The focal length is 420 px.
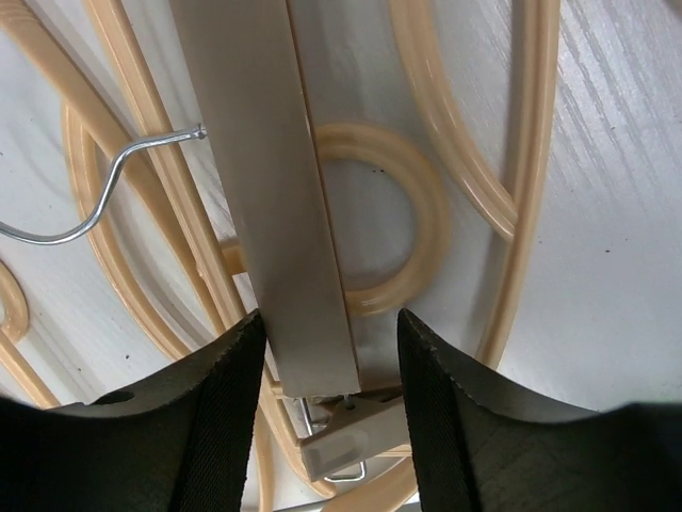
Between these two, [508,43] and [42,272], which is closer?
[508,43]

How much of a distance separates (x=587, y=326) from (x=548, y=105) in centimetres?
7.4

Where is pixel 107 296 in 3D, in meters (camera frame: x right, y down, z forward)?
(-0.097, 0.015, 0.173)

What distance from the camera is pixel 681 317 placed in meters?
0.13

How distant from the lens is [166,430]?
62 millimetres

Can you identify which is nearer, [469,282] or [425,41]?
[425,41]

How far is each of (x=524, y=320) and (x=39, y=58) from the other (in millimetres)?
176

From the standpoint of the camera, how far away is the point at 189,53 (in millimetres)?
98

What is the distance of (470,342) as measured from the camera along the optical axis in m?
0.15

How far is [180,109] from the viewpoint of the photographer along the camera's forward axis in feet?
0.42

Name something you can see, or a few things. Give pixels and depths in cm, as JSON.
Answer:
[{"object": "small metal hook", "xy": [108, 191], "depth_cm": 14.6}, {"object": "straight brown-grey clamp bar", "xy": [272, 160], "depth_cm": 10.8}]

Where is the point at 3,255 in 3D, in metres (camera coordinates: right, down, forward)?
(-0.141, -0.002, 0.173)

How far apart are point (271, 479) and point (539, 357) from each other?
0.472 feet

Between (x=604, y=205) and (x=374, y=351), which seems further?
(x=374, y=351)

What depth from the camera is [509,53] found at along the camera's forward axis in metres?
0.10

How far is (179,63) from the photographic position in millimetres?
121

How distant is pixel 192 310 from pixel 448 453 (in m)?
0.12

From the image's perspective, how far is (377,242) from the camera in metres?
0.14
